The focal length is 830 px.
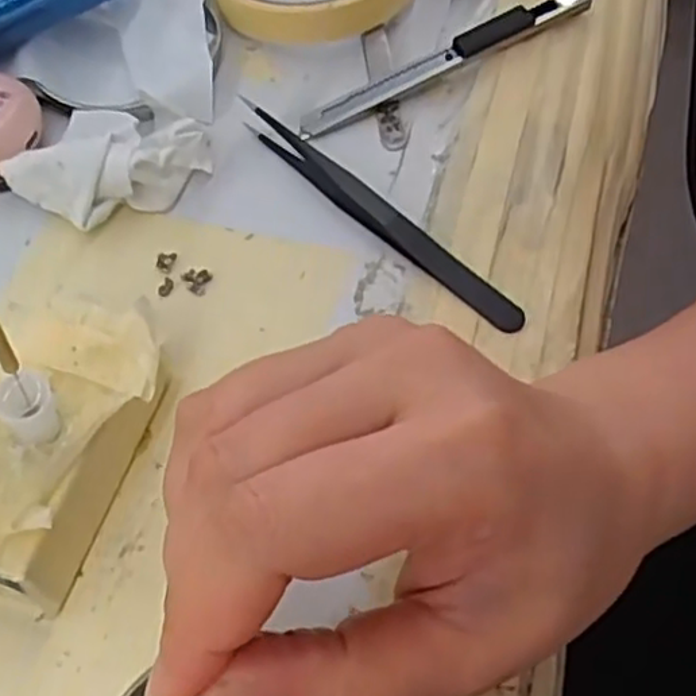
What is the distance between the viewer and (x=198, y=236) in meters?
0.291

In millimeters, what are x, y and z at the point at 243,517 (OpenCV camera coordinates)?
(-18, 28, 137)

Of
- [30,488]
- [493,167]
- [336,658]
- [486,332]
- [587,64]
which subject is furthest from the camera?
[587,64]

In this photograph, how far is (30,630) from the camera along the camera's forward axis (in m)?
0.221

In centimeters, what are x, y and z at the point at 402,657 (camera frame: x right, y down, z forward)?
(1.0, 5.8, 15.8)

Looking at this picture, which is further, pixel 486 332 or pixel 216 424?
pixel 486 332

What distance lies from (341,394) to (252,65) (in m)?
0.221

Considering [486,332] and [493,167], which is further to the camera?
[493,167]

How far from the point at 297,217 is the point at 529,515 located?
17.3 cm

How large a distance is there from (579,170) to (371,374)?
0.177m

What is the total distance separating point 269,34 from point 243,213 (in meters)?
0.087

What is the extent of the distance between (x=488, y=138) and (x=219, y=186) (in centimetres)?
10.1

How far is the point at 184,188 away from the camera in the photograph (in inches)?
11.71

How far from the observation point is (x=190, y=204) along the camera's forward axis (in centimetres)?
29.9

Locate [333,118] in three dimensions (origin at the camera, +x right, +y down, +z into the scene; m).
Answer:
(-0.006, -0.089, 0.318)

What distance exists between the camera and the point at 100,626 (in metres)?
0.223

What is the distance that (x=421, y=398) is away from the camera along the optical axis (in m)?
0.152

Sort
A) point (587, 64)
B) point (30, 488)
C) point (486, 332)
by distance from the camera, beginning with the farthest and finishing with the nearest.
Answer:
1. point (587, 64)
2. point (486, 332)
3. point (30, 488)

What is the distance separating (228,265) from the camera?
284 millimetres

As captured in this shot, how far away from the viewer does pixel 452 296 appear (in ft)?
0.906

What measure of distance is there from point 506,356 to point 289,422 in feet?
0.417

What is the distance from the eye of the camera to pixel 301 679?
15.1 cm

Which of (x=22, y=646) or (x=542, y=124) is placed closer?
(x=22, y=646)
